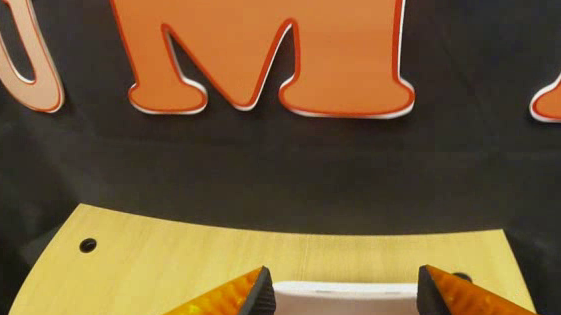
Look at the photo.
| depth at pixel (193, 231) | 68.2cm. |
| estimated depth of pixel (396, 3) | 23.0cm. |
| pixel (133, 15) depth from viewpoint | 28.2cm. |
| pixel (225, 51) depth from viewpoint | 30.3cm. |
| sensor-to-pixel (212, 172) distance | 48.7cm. |
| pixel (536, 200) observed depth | 42.1cm. |
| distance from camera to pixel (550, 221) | 46.0cm. |
